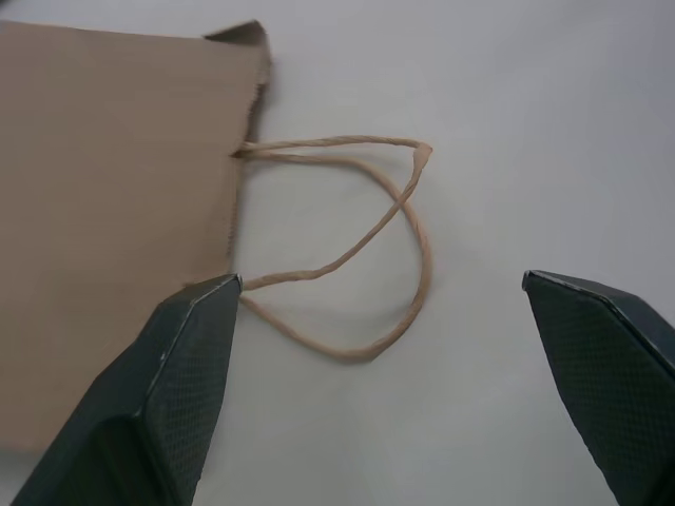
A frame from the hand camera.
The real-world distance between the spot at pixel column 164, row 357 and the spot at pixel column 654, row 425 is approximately 7.3 cm.
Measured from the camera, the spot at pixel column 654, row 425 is 6.1 cm away.
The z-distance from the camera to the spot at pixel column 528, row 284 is 9.8 cm.
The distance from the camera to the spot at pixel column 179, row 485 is 6.2 cm.
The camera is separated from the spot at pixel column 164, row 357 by 6.1 cm.
